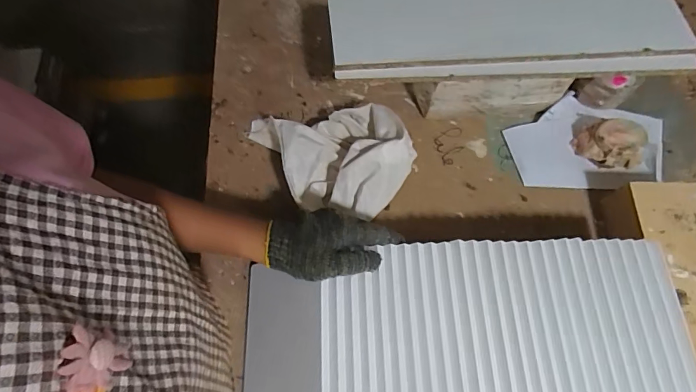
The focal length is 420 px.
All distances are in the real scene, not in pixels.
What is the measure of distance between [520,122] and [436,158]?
0.173m

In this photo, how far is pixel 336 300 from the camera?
473mm

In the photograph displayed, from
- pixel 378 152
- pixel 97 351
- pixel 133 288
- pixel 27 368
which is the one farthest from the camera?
pixel 378 152

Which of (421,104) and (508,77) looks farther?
(421,104)

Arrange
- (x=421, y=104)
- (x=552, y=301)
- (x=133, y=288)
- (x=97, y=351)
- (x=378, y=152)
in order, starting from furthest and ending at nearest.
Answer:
(x=421, y=104)
(x=378, y=152)
(x=552, y=301)
(x=133, y=288)
(x=97, y=351)

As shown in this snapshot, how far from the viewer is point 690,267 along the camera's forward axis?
1.766 ft

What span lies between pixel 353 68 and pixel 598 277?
0.416m

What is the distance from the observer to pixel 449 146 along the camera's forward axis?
0.678 metres

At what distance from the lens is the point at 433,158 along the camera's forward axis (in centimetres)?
67.2

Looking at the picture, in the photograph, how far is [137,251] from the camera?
276 mm

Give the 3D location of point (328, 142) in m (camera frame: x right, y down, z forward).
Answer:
(-0.029, -0.080, 0.629)

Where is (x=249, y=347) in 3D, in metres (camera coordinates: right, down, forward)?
(-0.138, 0.213, 0.586)

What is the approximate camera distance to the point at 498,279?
0.510 meters

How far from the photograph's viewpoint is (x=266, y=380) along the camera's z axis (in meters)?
0.576

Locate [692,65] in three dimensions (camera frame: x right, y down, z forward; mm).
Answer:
(534, -201, 646)

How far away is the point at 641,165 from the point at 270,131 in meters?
0.593

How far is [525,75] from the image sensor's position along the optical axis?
0.614 m

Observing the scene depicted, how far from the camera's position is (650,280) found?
19.92 inches

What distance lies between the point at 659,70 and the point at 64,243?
781 mm

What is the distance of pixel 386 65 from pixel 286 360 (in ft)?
1.435

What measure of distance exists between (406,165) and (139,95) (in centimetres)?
146.2

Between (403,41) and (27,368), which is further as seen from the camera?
(403,41)

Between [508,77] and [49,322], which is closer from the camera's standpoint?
[49,322]
